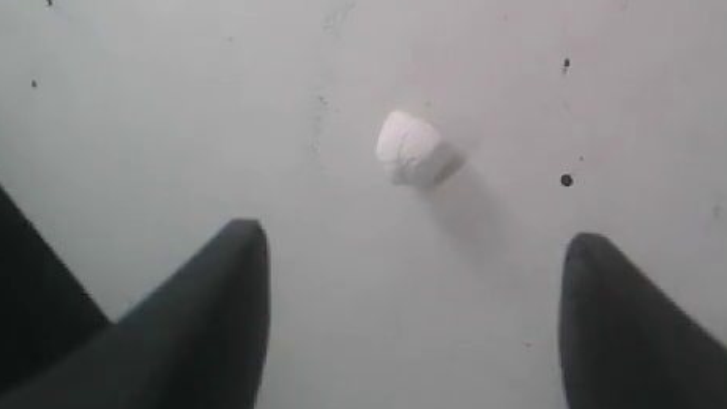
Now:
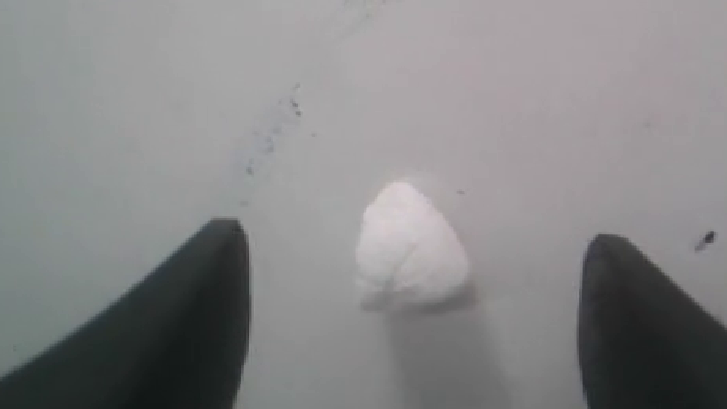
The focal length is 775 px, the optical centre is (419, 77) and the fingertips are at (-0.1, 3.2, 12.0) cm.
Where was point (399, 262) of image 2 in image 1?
[400, 146]
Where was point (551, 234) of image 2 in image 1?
[481, 99]
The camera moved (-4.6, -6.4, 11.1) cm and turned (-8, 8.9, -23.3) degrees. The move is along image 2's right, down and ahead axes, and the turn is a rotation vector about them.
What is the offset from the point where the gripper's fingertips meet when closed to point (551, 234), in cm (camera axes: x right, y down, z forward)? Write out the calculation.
Same point in image 1: (481, 99)
Lens distortion: small
Corrected for the turn = (481, 99) rotated by (8, -8.9, 23.3) degrees = (372, -8)
Disparity in y = -8 − 234 = -242 px
Pixels from centre = -8 − 77 = -85 px
Depth = (focal length × move down − pixels from centre × move ahead) / disparity = (775 × (-6.4) − (-85) × 11.1) / (-242) = (-4960 − (-943.5)) / (-242) = -4016.5 / (-242) = 16.6 cm
Right of the camera = (x − centre x) × depth / focal length = (551 − 419) × 16.6 / 775 = 2.8 cm
Down from the camera = (y − centre y) × depth / focal length = (234 − 77) × 16.6 / 775 = 3.4 cm
From the fingertips = (right, down, depth) − fingertips = (2.8, 3.4, 16.6) − (-0.1, 3.2, 12.0) = (2.9, 0.2, 4.6) cm
Between the fingers? no
